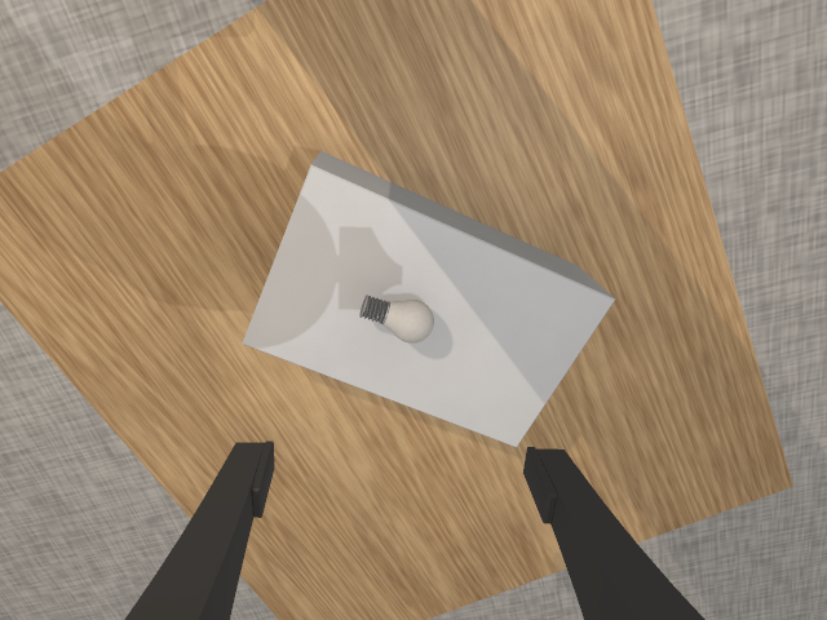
How far away along the pointing direction is the bulb at column 401, row 317 from the gripper fingertips? Round it.
about 0.12 m
Estimate the straight-line distance from the gripper tips to the box at column 442, row 264. Round it.
about 0.14 m
Should you shift left or right to be lined up with the spot at column 231, row 213?
left
